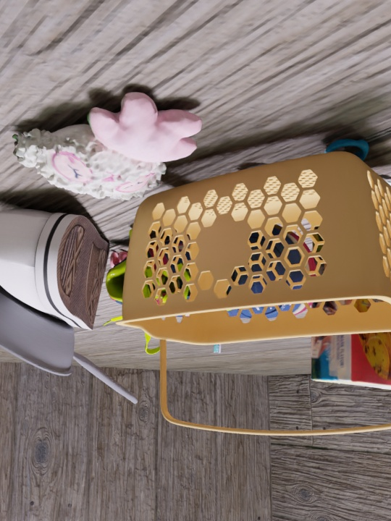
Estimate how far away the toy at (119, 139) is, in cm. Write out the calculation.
Endpoints: (42, 176), (200, 119)
Physical size ~ 10.0 cm
Apparent size = sqrt((200 - 42)**2 + (176 - 119)**2) = 168 px
Focal length ~ 660 px
Distance from the camera = focal length * physical size / apparent size = 660 * 10.0 / 168 = 39.3 cm
